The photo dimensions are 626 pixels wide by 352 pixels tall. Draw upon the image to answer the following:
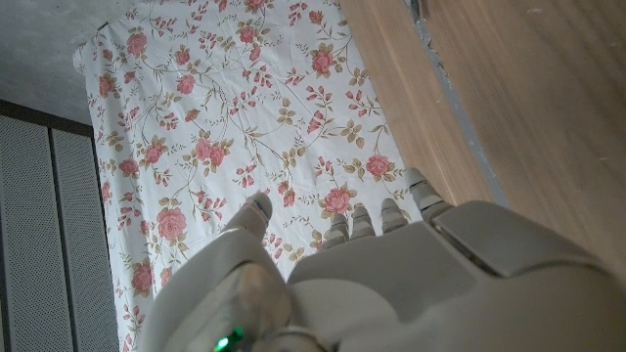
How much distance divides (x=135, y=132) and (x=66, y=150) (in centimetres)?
102.2

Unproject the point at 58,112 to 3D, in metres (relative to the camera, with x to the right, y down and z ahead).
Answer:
(-1.395, -0.352, 1.215)

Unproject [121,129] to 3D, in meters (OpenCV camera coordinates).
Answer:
(-0.592, -0.152, 0.691)

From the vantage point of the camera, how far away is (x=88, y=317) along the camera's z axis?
1074 mm

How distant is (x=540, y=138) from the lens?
0.478 feet

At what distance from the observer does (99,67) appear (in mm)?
746

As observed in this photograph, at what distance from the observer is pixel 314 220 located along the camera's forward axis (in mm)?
506

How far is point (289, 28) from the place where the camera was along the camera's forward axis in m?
0.595

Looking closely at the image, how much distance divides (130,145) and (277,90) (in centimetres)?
48.9

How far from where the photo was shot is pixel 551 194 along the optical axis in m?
0.152

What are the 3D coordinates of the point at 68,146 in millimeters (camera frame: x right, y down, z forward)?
(-1370, -186, 1247)

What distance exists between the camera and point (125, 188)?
64.4cm

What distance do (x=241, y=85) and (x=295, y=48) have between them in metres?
0.176

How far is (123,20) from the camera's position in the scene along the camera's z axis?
76.2 centimetres

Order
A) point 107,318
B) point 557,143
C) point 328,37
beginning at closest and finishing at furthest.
point 557,143
point 328,37
point 107,318

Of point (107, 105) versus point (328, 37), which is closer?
point (328, 37)

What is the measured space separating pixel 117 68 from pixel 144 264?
59.6 centimetres

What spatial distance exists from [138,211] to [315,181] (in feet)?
1.756

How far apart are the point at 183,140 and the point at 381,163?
543mm

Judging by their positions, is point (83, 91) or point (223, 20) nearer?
point (223, 20)

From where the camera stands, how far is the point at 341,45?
0.550 m

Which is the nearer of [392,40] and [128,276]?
[392,40]

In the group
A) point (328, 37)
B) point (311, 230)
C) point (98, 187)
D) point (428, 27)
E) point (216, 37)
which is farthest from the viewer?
point (98, 187)
